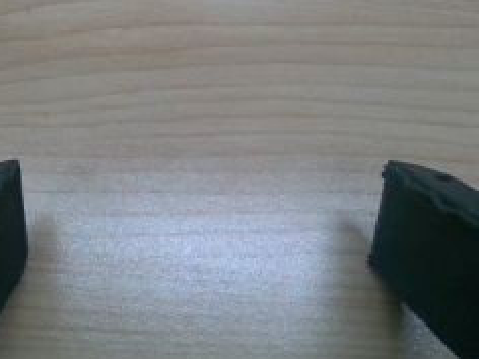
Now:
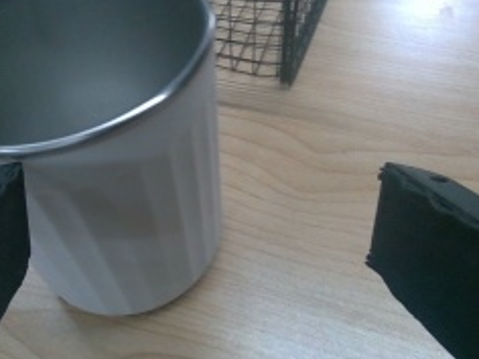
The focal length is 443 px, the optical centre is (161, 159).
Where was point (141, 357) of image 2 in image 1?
out of view
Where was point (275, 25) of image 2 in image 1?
out of view
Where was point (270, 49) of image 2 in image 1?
out of view
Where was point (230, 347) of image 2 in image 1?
out of view
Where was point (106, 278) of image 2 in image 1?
out of view
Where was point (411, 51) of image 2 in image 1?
out of view
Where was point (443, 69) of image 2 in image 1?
out of view
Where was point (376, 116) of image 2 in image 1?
out of view
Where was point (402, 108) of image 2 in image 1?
out of view
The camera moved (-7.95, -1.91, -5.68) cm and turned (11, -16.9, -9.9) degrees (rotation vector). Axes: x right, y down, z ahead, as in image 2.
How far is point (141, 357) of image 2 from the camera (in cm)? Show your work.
Same point in image 1: out of view, so can't triangulate
Depth ≈ 16.1 cm
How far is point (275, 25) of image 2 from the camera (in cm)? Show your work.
Same point in image 1: out of view, so can't triangulate
Depth ≈ 28.3 cm
